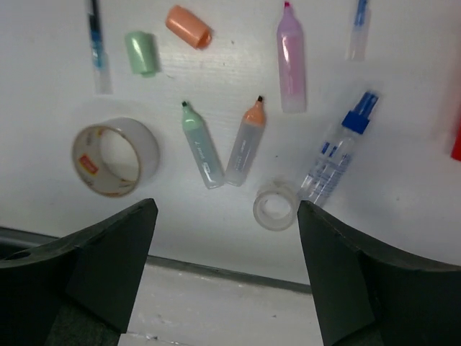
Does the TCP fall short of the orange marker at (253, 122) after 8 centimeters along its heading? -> Yes
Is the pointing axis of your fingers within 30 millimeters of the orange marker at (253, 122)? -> No
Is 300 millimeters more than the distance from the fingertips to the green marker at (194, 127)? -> Yes
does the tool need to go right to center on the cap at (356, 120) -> Yes
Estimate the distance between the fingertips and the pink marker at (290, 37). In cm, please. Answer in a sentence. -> Measured from the fingertips, the pink marker at (290, 37) is 20.2 centimeters away.
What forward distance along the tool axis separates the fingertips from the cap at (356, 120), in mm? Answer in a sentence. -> Measured along the approach axis, the fingertips are short of the cap at (356, 120) by 132 millimeters.
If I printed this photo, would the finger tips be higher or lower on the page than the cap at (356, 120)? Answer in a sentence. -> The finger tips are lower in the photo.
